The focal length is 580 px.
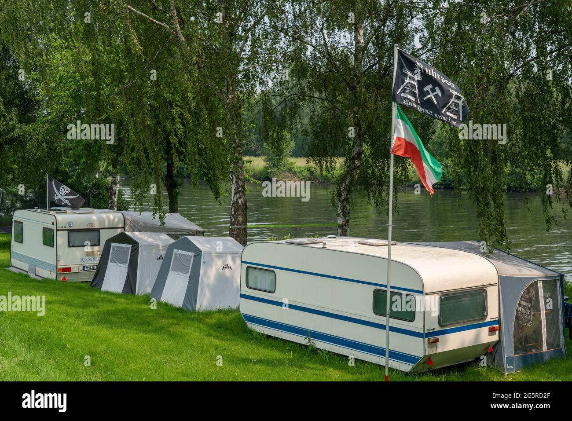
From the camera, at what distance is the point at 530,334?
35.1 ft

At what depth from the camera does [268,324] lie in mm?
12625

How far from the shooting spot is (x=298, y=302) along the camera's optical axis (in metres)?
11.8

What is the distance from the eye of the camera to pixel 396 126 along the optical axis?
943 cm

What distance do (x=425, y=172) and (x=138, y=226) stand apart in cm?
1388

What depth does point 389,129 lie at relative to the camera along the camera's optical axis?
17.5 metres

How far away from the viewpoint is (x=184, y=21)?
15.5m

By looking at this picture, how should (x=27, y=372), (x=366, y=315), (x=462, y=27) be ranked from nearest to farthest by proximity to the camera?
(x=27, y=372) → (x=366, y=315) → (x=462, y=27)

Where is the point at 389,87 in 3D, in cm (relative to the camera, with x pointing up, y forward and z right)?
(376, 1791, 316)

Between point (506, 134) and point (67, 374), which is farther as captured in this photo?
point (506, 134)

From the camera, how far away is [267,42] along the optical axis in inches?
731

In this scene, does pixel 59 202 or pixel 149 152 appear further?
pixel 59 202

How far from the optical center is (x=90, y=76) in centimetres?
1609

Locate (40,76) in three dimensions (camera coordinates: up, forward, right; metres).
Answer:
(4.54, 19.83, -8.33)

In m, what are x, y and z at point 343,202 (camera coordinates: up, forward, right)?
(0.29, 19.97, 1.96)

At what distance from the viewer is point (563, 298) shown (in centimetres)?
1115

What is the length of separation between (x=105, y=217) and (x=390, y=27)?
11524mm

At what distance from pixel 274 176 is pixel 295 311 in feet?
166

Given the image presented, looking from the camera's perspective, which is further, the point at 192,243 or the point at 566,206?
the point at 566,206

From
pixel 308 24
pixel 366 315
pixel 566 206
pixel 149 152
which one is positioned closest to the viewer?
pixel 366 315

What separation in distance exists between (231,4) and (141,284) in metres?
8.99

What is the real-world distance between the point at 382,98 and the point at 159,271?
8.38 metres

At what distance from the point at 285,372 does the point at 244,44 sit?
11.4m
